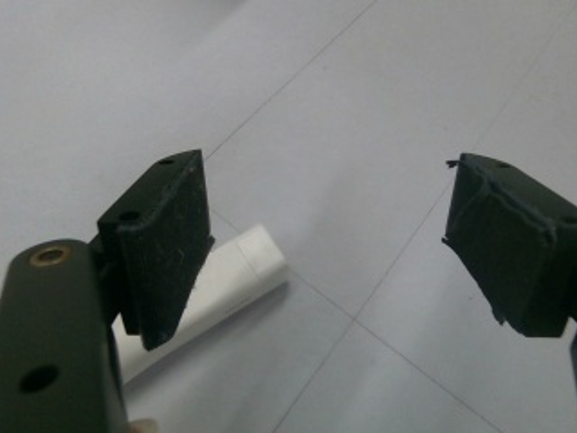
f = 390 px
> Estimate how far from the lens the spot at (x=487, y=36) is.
208 millimetres
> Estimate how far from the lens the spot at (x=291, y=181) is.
171 millimetres
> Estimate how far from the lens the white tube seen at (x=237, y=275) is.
134 millimetres
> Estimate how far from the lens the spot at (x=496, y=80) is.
195 millimetres
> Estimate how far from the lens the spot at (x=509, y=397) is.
133 millimetres
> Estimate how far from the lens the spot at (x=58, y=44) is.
208 millimetres
